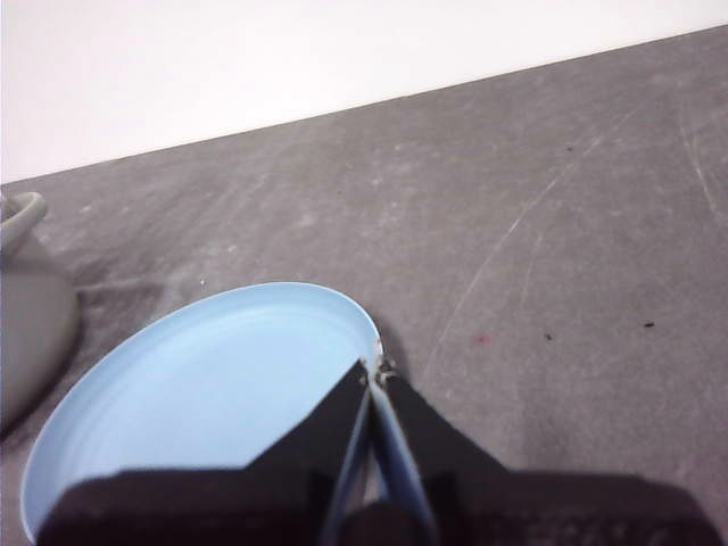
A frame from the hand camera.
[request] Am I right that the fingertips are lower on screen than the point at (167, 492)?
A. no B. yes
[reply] A.
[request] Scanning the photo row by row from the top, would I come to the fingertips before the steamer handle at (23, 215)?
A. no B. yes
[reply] A.
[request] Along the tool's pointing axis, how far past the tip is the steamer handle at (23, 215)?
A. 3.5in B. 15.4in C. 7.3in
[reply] C.
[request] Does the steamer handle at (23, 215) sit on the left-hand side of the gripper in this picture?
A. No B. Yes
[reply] B.
